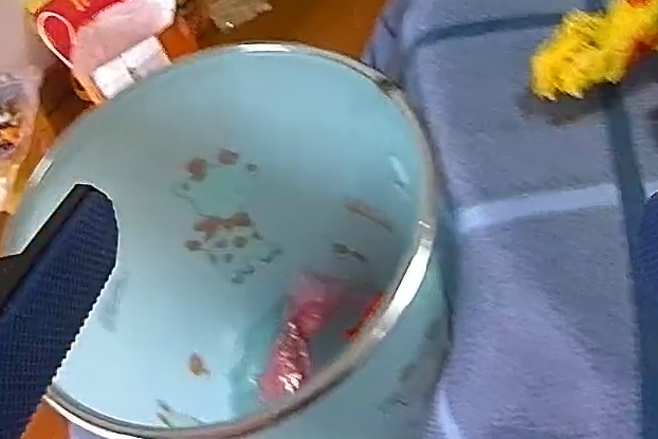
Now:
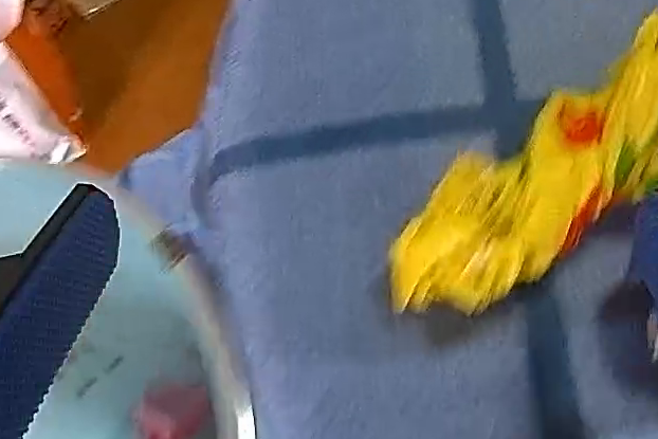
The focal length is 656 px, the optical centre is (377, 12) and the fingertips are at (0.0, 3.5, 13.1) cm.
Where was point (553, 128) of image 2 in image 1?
out of view
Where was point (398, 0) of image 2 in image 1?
out of view
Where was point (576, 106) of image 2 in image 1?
out of view
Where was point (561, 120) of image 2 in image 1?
out of view
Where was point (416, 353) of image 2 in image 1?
[540, 130]
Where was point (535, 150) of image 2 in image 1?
[612, 9]
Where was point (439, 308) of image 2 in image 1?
[557, 94]
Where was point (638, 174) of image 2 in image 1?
out of view
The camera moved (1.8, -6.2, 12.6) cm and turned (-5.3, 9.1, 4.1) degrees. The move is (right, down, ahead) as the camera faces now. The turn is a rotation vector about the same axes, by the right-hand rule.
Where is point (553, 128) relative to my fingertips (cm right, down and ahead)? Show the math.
Same point in image 1: out of view, so can't triangulate
Estimated depth ≈ 14.4 cm
Right of the camera ≈ 4.0 cm
Down from the camera ≈ 2.7 cm
Offset = (right, down, depth) - fingertips = (4.0, 2.7, 14.4) - (0.0, 3.5, 13.1) = (4.0, -0.8, 1.3) cm
Between the fingers? maybe
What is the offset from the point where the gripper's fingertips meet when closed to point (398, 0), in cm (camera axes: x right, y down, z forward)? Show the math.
Same point in image 1: out of view, so can't triangulate
Estimated depth ≈ 23.0 cm
Right of the camera = (x - centre x) * depth / focal length = (398 - 377) * 23.0 / 656 = 0.7 cm
Down from the camera = (y - centre y) * depth / focal length = (0 - 12) * 23.0 / 656 = -0.4 cm
Offset = (right, down, depth) - fingertips = (0.7, -0.4, 23.0) - (0.0, 3.5, 13.1) = (0.7, -3.9, 9.9) cm
Between the fingers? no
